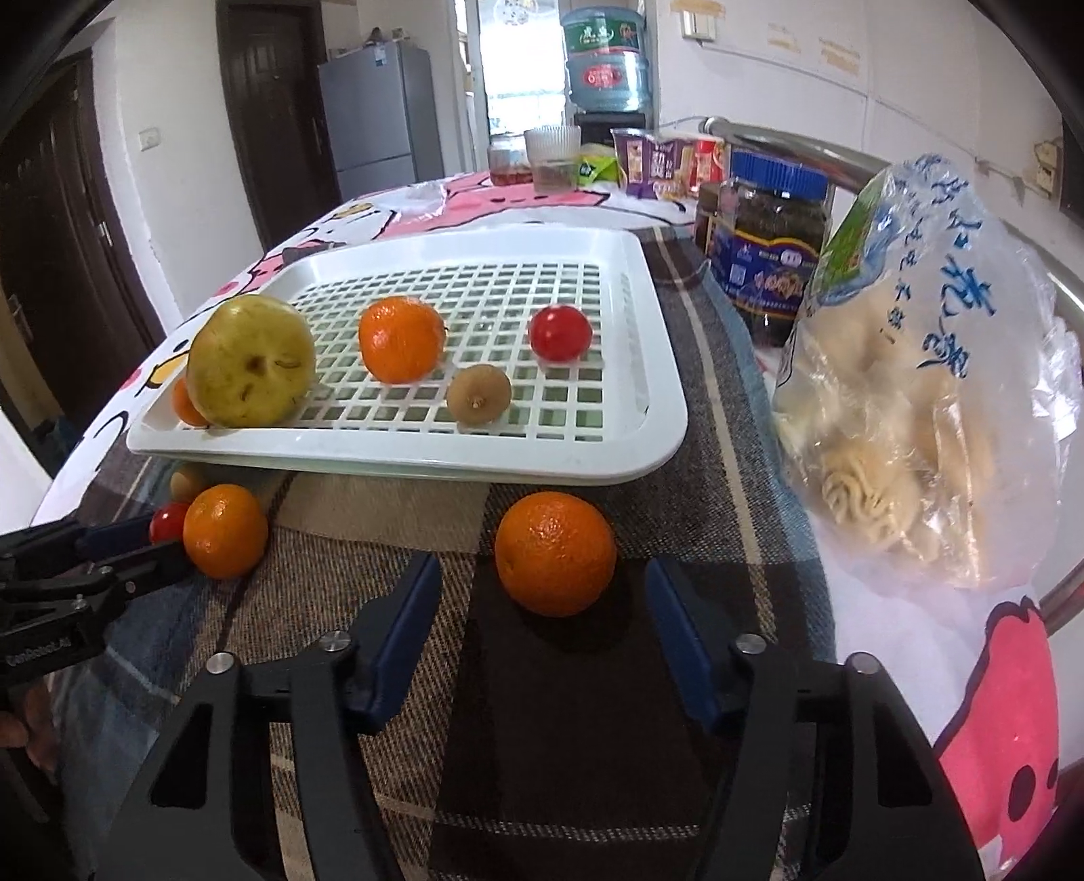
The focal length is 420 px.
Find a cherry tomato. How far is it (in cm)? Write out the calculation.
Pixel: (559, 333)
Opposite edges: (529, 343), (592, 327)
Apparent size = √((592 − 529)² + (343 − 327)²) = 65 px
Real size ≈ 3.1 cm
Depth = focal length × real size / apparent size = 420 × 3.1 / 65 = 20.0 cm
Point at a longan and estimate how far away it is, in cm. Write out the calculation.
Pixel: (478, 395)
Opposite edges: (446, 405), (511, 386)
Apparent size = √((511 − 446)² + (405 − 386)²) = 68 px
Real size ≈ 2.7 cm
Depth = focal length × real size / apparent size = 420 × 2.7 / 68 = 16.7 cm
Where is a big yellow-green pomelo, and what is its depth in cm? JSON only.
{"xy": [251, 363], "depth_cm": 15.2}
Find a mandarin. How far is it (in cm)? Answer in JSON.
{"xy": [225, 530], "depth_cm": 12.7}
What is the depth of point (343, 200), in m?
1.956
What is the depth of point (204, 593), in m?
0.133
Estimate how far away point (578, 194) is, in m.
0.526
